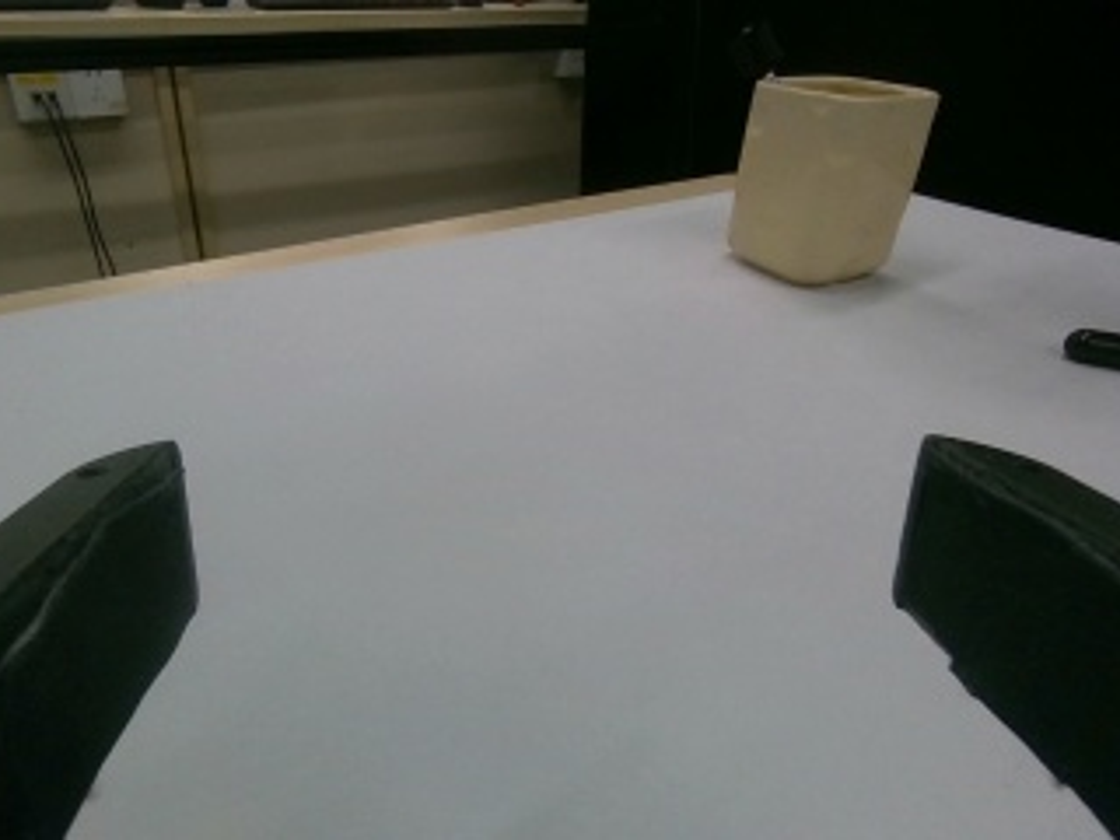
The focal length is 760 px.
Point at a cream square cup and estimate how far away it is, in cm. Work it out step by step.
Position in the image: (838, 127)
Opposite edges: (739, 162), (907, 195)
Apparent size = sqrt((907 - 739)**2 + (195 - 162)**2) = 171 px
Physical size ~ 9.8 cm
Depth = focal length * physical size / apparent size = 760 * 9.8 / 171 = 43.6 cm
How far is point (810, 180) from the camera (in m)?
0.429
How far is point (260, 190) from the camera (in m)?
1.517
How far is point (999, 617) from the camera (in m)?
0.078
